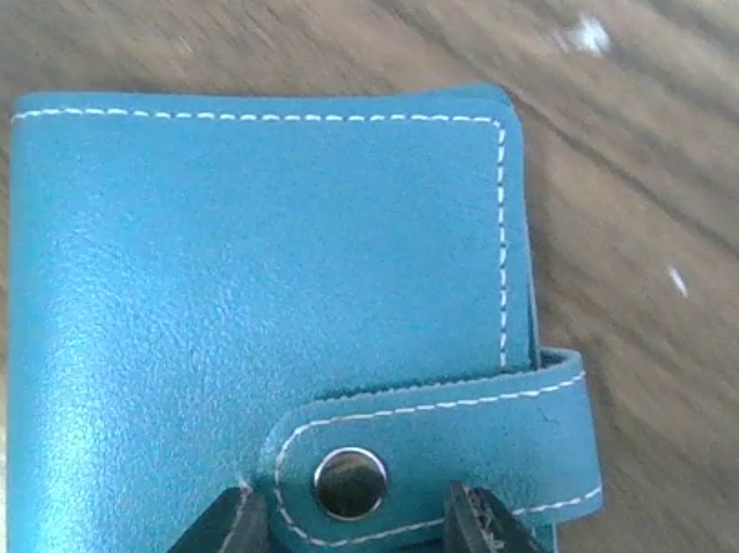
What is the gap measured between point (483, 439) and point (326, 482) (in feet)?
0.069

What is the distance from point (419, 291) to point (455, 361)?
0.011 meters

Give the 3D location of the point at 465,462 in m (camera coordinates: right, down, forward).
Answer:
(0.012, 0.024, 0.093)

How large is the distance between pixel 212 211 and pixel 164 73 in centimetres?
3.6

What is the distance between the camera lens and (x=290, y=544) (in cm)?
9.0

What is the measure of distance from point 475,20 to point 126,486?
0.090m

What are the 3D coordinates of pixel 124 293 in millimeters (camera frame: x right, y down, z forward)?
(-33, 2, 95)

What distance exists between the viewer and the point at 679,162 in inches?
4.55

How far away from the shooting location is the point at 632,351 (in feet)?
0.368

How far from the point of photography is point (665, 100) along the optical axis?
0.117 m

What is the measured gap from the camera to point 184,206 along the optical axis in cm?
9.7

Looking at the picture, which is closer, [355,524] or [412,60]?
[355,524]

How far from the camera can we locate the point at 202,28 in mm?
119

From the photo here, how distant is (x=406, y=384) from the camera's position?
96 mm

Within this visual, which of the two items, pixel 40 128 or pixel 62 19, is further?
pixel 62 19

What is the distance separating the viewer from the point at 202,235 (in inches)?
3.80

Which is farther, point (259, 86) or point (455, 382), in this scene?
point (259, 86)

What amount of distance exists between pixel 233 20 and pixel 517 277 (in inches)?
2.55

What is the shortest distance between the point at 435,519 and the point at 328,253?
0.124ft

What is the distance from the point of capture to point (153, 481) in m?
0.092

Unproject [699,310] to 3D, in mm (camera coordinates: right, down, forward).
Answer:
(52, 5, 113)
